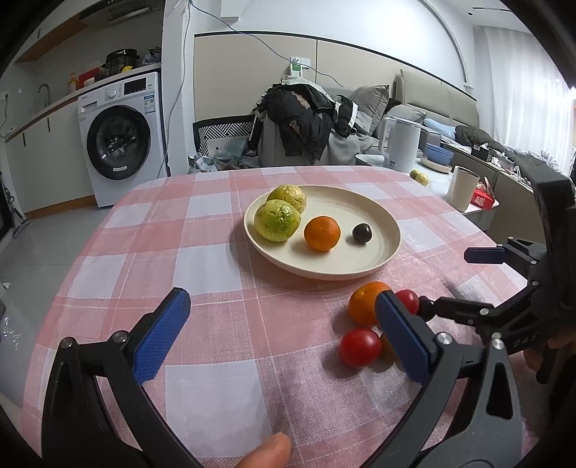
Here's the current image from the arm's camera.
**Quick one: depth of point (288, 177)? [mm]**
455 mm

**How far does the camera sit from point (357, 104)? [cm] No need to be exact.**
141 cm

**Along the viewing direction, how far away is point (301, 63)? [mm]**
1501 mm

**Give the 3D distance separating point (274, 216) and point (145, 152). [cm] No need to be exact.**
126 cm

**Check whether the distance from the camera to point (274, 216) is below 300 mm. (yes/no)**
Yes

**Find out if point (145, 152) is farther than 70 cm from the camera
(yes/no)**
Yes

